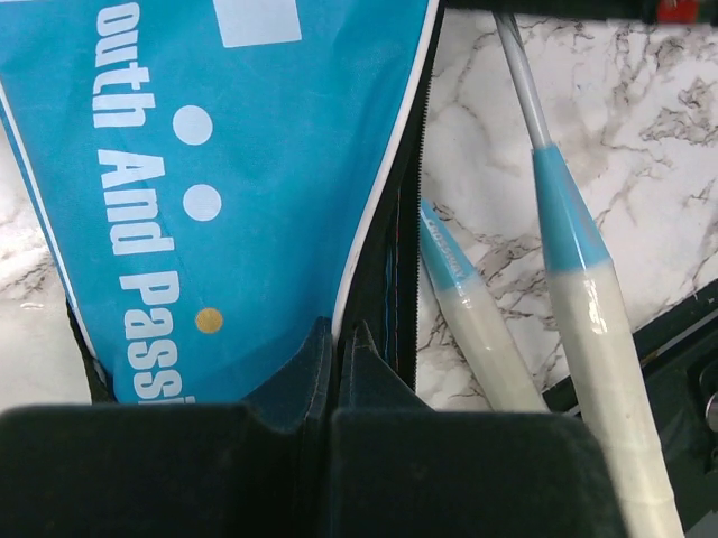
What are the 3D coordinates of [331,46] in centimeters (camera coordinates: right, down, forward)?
(-1.0, -7.3, 13.9)

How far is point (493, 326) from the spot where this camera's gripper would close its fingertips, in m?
0.095

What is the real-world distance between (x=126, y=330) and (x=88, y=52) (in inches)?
3.54

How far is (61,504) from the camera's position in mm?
30

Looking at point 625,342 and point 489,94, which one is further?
point 489,94

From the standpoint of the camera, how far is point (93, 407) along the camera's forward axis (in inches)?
1.35

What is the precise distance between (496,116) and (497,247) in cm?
7.0

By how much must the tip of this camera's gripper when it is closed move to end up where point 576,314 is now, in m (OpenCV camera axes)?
(0.086, -0.004, 0.014)

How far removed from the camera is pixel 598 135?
0.842 feet

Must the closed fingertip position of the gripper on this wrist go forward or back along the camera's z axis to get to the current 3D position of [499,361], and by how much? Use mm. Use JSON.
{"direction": "forward", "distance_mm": 67}

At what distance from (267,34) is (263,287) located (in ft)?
0.264

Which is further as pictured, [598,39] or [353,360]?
[598,39]

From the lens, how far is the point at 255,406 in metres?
0.077

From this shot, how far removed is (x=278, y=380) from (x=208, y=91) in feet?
0.316

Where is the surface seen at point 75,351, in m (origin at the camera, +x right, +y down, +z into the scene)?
(-0.116, 0.031, 0.176)

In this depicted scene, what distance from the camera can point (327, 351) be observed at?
113mm

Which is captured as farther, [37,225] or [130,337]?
[37,225]

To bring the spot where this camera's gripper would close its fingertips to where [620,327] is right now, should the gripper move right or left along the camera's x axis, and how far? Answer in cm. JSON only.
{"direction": "right", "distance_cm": 10.4}

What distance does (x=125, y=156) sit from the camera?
5.32 inches

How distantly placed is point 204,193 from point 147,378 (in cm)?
6.1

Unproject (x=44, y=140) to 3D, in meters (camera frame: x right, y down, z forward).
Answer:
(-0.101, -0.042, 0.138)

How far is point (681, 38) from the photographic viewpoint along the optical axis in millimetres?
273

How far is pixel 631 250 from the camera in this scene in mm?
272

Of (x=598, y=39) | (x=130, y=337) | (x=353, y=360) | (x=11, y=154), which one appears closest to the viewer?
(x=353, y=360)

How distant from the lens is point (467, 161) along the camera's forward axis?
22.9 cm

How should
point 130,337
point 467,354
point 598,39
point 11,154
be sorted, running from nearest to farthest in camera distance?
point 130,337 → point 11,154 → point 467,354 → point 598,39

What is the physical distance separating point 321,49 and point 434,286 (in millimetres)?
121
